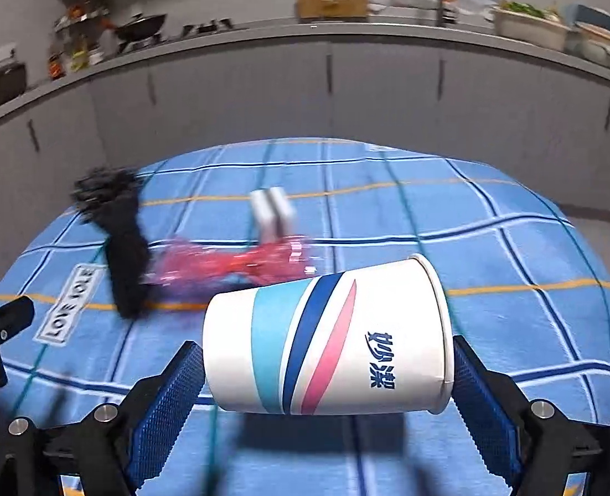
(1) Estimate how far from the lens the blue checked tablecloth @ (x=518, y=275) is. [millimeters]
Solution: ~236mm
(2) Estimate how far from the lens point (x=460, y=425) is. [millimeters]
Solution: ~154mm
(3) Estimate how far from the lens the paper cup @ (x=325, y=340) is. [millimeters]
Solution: ~110mm
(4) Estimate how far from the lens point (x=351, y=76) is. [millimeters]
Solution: ~1208mm
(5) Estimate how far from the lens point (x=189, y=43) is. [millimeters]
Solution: ~1206mm
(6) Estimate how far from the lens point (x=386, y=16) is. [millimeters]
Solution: ~1455mm
